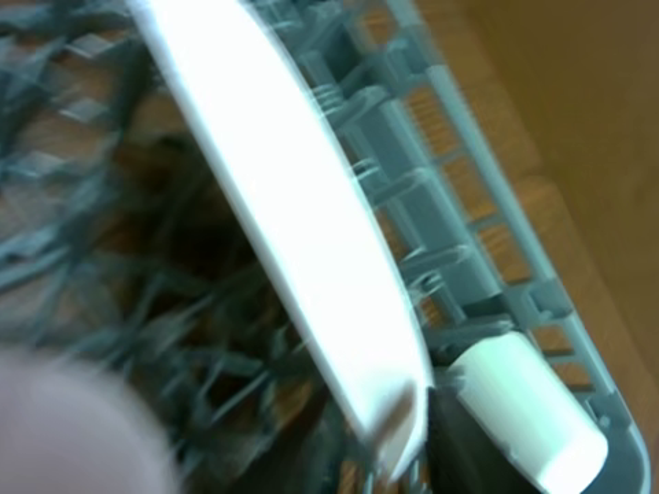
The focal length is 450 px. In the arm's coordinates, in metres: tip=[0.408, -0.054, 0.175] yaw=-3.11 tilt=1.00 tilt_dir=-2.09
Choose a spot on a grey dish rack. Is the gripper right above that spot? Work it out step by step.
Grey dish rack: pixel (40, 247)
Going straight down, the gripper lands at: (168, 412)
Gap right in the image: about -0.067 m
Gap up in the image: about 0.069 m
Image right, in the arm's axes = (cos(yaw), sin(yaw)) = (cos(-3.11), sin(-3.11)) = (-1.000, -0.032)
Image up, in the arm's axes = (-sin(yaw), cos(yaw)) = (0.032, -1.000)
Move = gap right * image right + gap up * image up = -0.067 * (-1.000, -0.032) + 0.069 * (0.032, -1.000) = (0.069, -0.067) m
New position = tip + move = (0.408, -0.054) + (0.069, -0.067) = (0.477, -0.121) m
Length of the move = sqrt(0.069^2 + (-0.067)^2) = 0.096 m
Lined up (within 0.02 m)? 0.096 >= 0.02, so no
